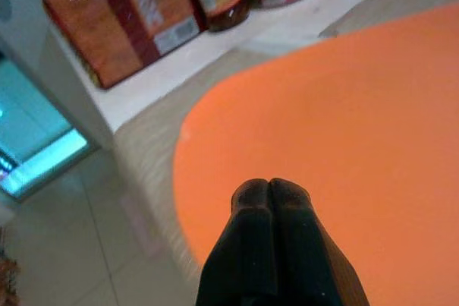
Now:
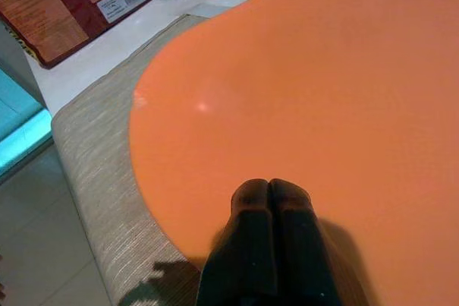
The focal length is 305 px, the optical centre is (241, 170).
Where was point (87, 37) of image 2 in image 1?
[142, 65]
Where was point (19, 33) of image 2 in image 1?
[86, 59]
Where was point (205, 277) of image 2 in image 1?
on the gripper
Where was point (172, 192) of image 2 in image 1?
hidden
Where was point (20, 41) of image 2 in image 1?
[86, 65]
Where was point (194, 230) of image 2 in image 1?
hidden
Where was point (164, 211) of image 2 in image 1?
hidden
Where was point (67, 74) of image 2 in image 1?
[124, 95]
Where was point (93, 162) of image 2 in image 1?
[160, 168]
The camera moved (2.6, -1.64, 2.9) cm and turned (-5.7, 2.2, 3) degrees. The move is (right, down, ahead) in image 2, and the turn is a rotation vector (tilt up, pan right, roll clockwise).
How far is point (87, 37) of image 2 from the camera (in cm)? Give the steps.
Same point in image 1: (142, 65)
Lens distortion: small
Without the rotation = (142, 65) rotated by (5.7, -2.2, -3) degrees = (118, 34)
Disparity in x = 118 − 87 = 31 px
Pixels from centre = 118 − 241 = -123 px
Depth = (focal length × move right − pixels from centre × move ahead) / disparity = (305 × 2.6 − (-123) × 2.9) / 31 = (793 − (-356.7)) / 31 = 1149.7 / 31 = 37.1 cm
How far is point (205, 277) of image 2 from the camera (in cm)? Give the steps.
Same point in image 1: it moves with the camera, so can't triangulate
Depth by eye ≈ 6.8 cm
